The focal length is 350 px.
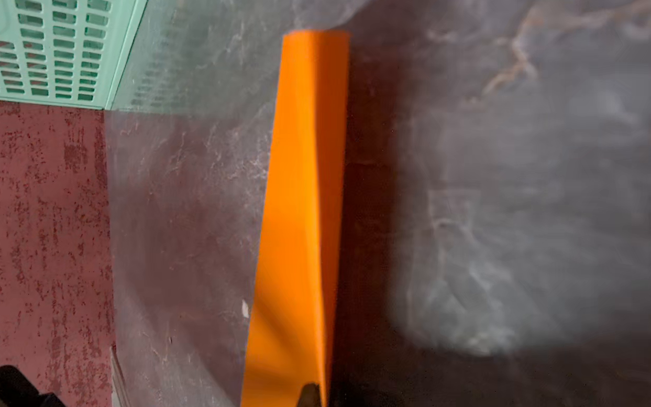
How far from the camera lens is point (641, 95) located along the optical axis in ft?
0.15

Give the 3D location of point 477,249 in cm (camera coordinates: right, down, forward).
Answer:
(2.8, 0.8, 6.5)

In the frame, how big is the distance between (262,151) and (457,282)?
0.275ft

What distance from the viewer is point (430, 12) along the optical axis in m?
0.07

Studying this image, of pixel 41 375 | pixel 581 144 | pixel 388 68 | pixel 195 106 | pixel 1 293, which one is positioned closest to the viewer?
pixel 581 144

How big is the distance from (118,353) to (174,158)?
429 mm

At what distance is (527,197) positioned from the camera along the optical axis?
5.8 centimetres

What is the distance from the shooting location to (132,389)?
43.0 centimetres

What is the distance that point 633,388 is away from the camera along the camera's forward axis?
48mm

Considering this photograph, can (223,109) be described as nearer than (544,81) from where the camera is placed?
No

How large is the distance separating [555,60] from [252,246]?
11.4 centimetres

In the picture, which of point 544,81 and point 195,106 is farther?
point 195,106

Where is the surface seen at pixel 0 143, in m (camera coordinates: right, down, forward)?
(-0.478, -0.082, 0.514)

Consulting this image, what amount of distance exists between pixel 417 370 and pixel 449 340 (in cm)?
1.2

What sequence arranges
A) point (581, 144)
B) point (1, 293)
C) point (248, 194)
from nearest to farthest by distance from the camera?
point (581, 144) → point (248, 194) → point (1, 293)

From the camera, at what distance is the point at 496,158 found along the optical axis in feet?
0.20

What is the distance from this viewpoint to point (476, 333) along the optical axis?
0.216 feet

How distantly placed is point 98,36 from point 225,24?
21.7 centimetres

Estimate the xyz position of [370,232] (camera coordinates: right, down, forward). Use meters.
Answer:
(0.011, 0.007, 0.087)

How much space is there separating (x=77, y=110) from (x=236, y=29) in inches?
22.43

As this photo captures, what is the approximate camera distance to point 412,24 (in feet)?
0.24

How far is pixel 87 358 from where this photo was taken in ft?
1.96
